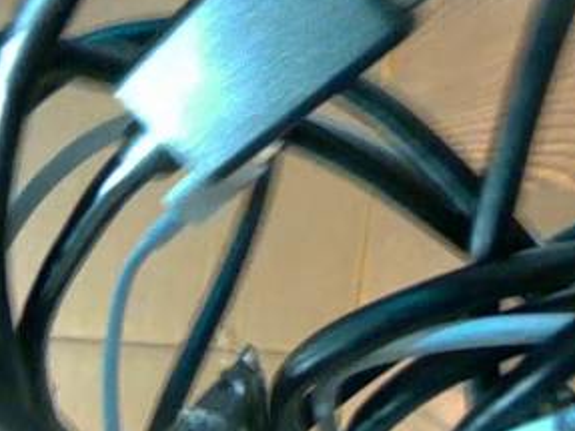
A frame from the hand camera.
Judging from the image, how far is the point at x=313, y=259 from the point at x=345, y=255 in cm? A rough figure will do. Digits only. -> 5
What is the direct line distance between the point at x=335, y=297 and the point at x=467, y=309 in cm? A rough figure will do. Digits only. -> 89
Compute the norm of the vector from the point at x=285, y=353 to the point at x=141, y=391. Give it in cm. A rough figure will do. Digits only. -> 20
How much more distant than the point at x=467, y=309 is the point at x=345, y=255 in cm? A rough figure will do. Digits only. -> 88
Estimate depth: the point at x=335, y=297. Give it in cm. A rough figure will do. Digits only. -> 97
What depth would a depth sensor at the camera report for the point at x=237, y=409 in cm? A rough figure will do. Digits only. -> 9
What distance separates the point at x=285, y=353 from the camera in cm? A rough figure will do. Digits only. -> 96
